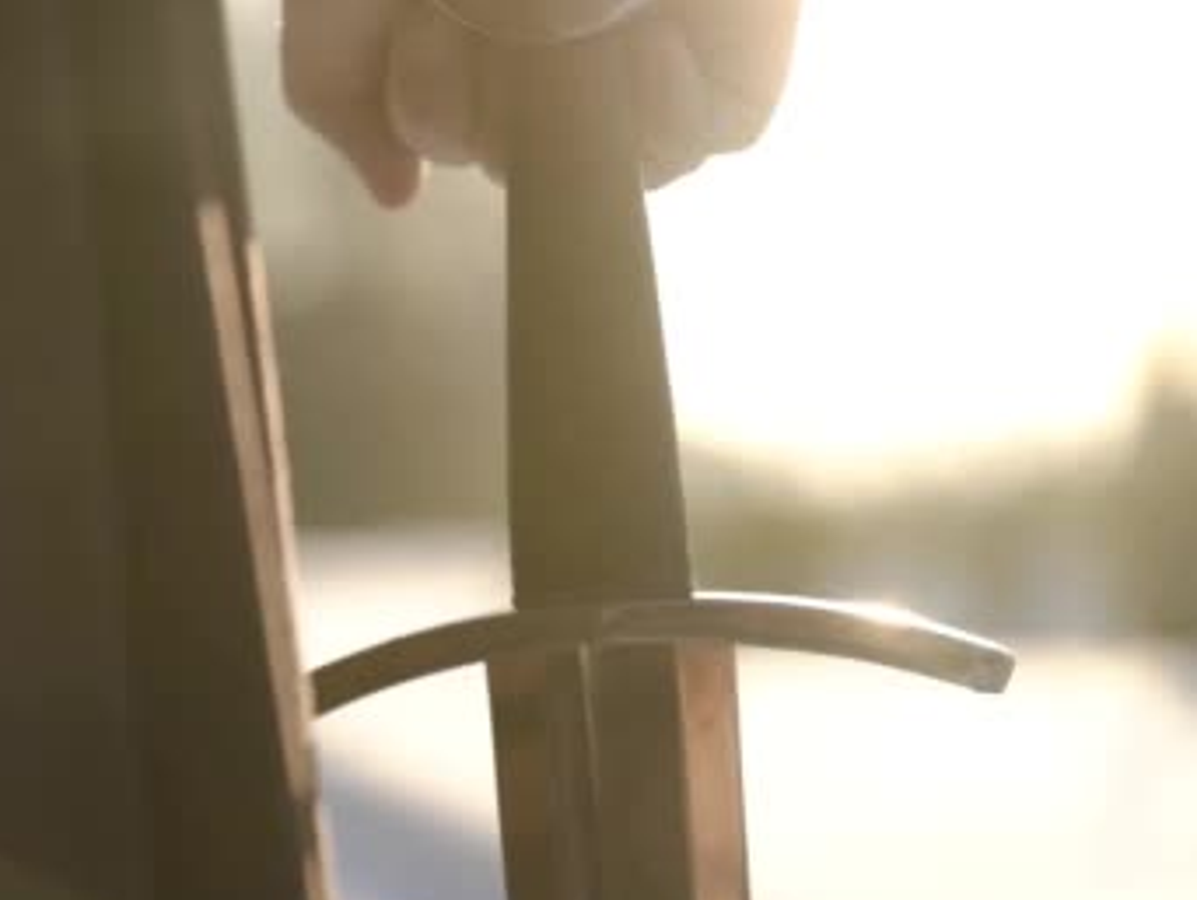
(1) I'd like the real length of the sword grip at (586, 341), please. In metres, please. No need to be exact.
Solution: 0.14 m
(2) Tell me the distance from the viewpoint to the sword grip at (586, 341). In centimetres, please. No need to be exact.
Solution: 94 cm
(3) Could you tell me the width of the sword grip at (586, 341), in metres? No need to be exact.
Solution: 0.04 m
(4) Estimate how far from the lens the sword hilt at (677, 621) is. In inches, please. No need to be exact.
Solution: 36 in
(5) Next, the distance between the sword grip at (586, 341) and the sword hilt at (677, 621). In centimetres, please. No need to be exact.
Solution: 8 cm
